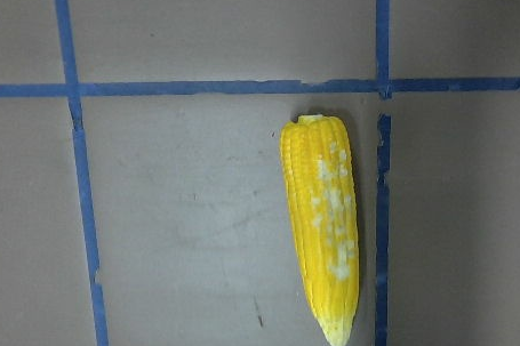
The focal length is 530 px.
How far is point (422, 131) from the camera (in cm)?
39.4
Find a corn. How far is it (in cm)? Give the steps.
Position in the image: (314, 142)
Opposite edges: (294, 235), (355, 228)
Apparent size = √((355 − 294)² + (235 − 228)²) = 61 px
True size ≈ 4.6 cm
Distance from the camera = focal length × true size / apparent size = 530 × 4.6 / 61 = 40.0 cm
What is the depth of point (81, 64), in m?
0.39
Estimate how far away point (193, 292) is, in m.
0.44
